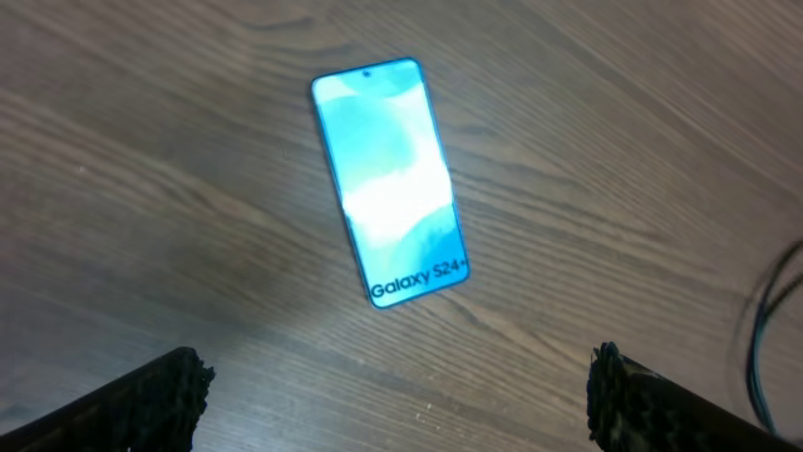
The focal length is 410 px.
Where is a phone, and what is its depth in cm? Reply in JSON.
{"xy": [390, 182], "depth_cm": 27.1}
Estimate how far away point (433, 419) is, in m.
0.307
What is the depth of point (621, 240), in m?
0.337
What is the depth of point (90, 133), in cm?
23.1
